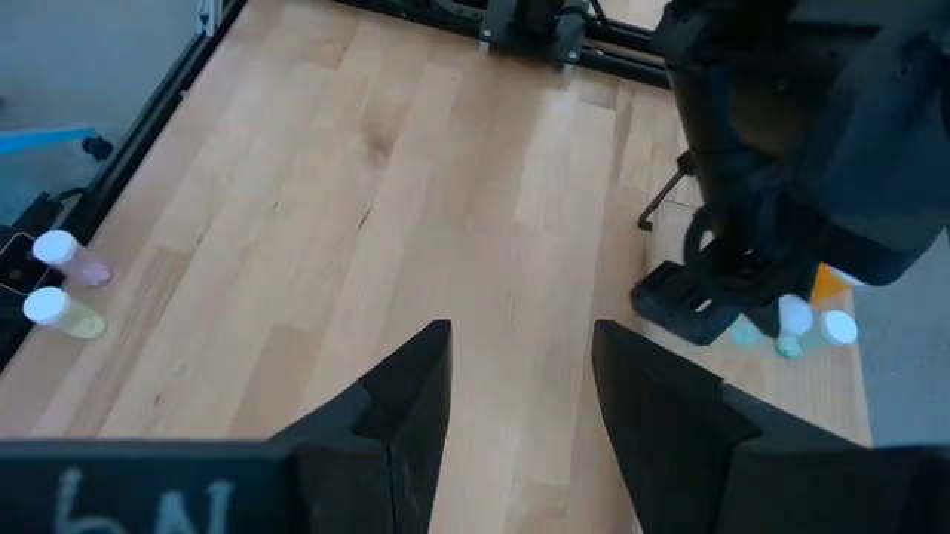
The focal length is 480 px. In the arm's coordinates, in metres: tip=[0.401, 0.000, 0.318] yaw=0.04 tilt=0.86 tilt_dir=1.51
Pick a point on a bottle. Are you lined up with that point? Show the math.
Bottle: pixel (54, 310)
Spot straight below the gripper: (439, 465)
Offset right in the picture ≈ -0.291 m
Offset up in the picture ≈ 0.094 m
Picture right, in the arm's axes = (cos(yaw), sin(yaw)) = (cos(0.04), sin(0.04)) = (0.999, 0.040)
Picture up, in the arm's axes = (-sin(yaw), cos(yaw)) = (-0.040, 0.999)
Move = offset right · picture right + offset up · picture up = -0.291 · (0.999, 0.040) + 0.094 · (-0.040, 0.999) = (-0.294, 0.082) m
New position = tip + move = (0.401, 0.000) + (-0.294, 0.082) = (0.107, 0.082) m
Length of the move = √((-0.294)² + 0.082²) = 0.305 m
Lined up (within 0.02 m)? 0.305 ≥ 0.02, so no
